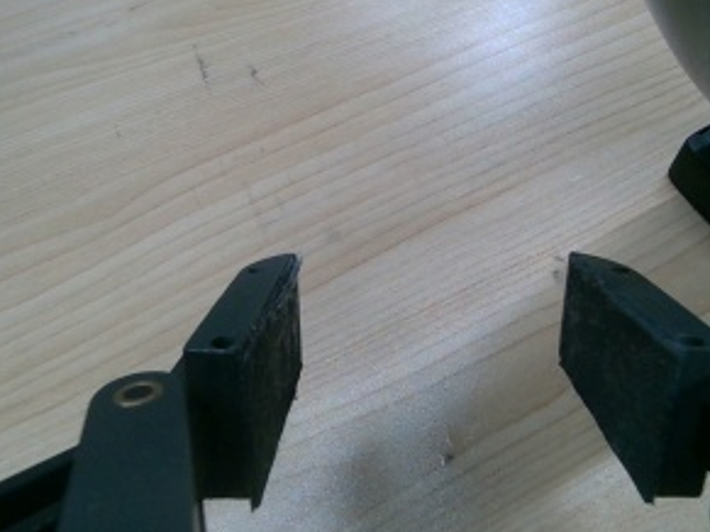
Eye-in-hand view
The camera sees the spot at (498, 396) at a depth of 6 inches.
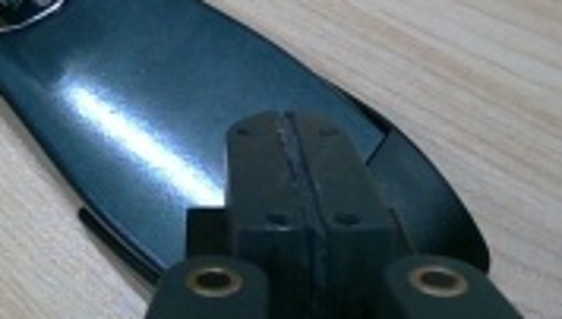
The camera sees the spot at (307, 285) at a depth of 3 inches.
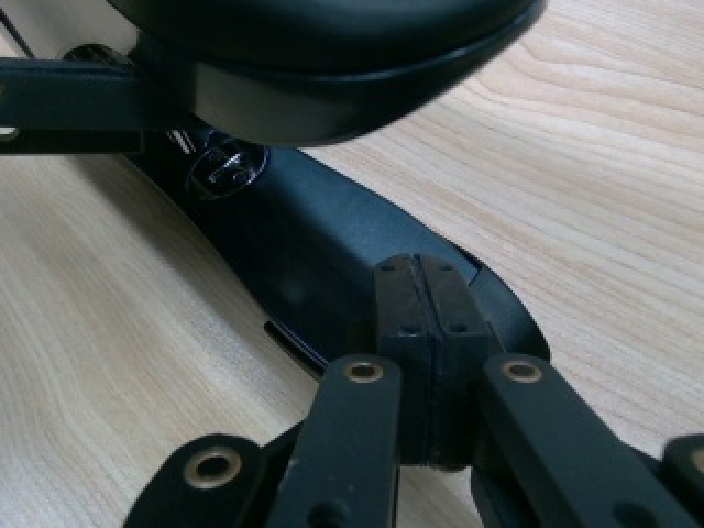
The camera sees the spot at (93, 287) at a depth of 6 inches.
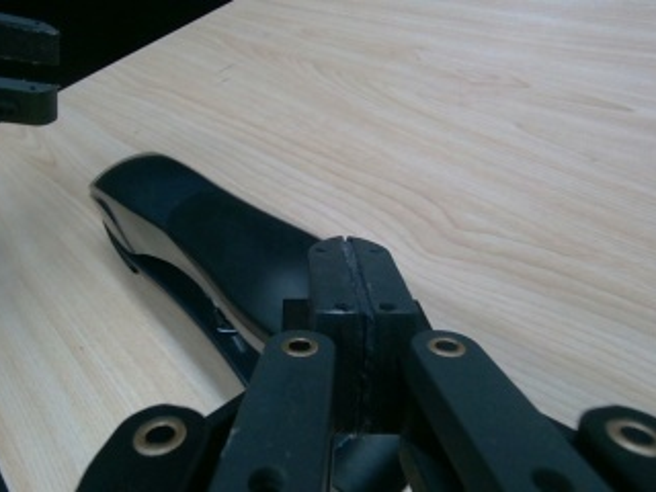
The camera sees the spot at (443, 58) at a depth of 16 inches.
